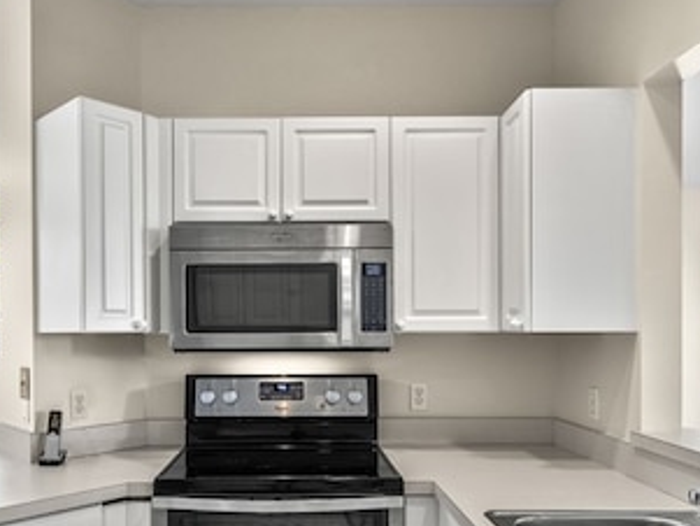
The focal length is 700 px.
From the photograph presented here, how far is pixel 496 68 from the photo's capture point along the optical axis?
296 centimetres

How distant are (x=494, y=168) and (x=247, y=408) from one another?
4.05 ft

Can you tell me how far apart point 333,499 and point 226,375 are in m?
0.80

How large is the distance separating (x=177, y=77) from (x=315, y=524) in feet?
5.98

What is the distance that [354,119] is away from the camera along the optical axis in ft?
8.40

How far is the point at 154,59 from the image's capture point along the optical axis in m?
2.83

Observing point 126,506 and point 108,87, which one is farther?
point 108,87

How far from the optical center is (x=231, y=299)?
2.41 meters

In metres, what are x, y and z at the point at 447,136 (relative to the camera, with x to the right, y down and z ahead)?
(0.34, -0.44, 2.59)

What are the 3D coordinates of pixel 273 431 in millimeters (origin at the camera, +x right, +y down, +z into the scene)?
(-290, 631, 2544)

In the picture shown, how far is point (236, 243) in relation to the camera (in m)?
2.41

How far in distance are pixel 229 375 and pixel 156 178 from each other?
0.77 metres

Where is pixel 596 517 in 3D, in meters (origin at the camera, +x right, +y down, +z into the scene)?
(0.58, 0.61, 1.67)

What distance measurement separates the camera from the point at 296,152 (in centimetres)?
255

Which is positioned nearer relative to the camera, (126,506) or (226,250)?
(126,506)

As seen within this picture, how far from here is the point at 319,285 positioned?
243 cm

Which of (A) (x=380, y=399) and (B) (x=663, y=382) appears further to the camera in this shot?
(A) (x=380, y=399)

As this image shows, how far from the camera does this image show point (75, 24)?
102 inches

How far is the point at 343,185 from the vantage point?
8.38ft

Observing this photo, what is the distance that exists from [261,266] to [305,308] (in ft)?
0.69

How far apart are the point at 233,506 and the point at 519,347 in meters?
1.40
